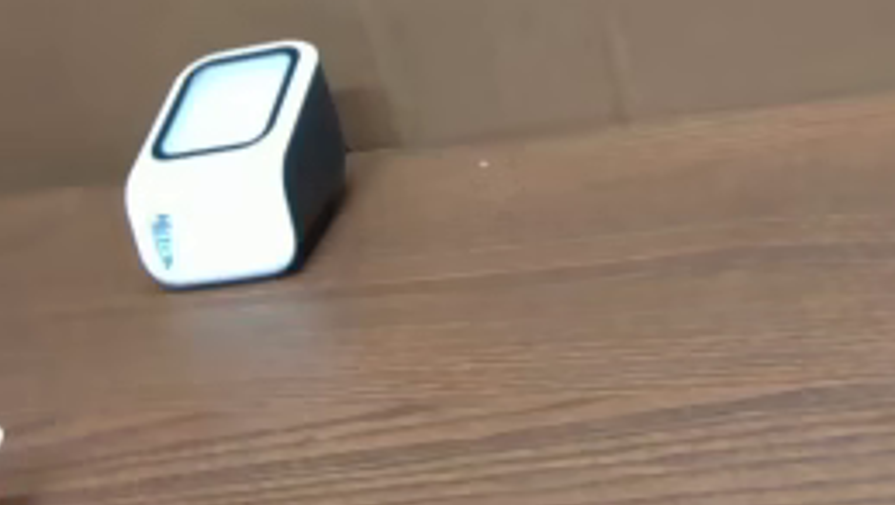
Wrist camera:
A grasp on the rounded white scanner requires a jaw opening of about 0.118 m.
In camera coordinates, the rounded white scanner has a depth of 0.565 m.
